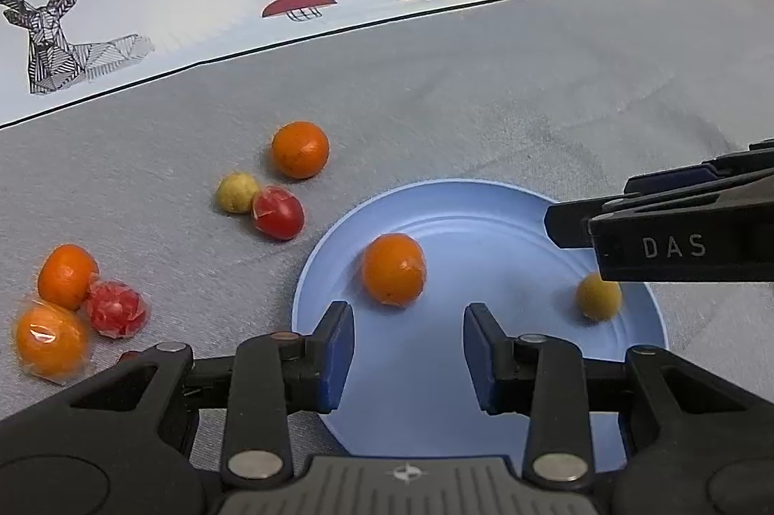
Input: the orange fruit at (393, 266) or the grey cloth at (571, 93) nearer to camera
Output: the orange fruit
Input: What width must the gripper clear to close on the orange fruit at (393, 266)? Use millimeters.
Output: 34 mm
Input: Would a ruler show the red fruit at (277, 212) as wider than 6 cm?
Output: no
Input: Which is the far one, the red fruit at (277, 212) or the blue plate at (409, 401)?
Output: the red fruit
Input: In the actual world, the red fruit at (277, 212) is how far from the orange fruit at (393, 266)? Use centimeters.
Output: 8.0 cm
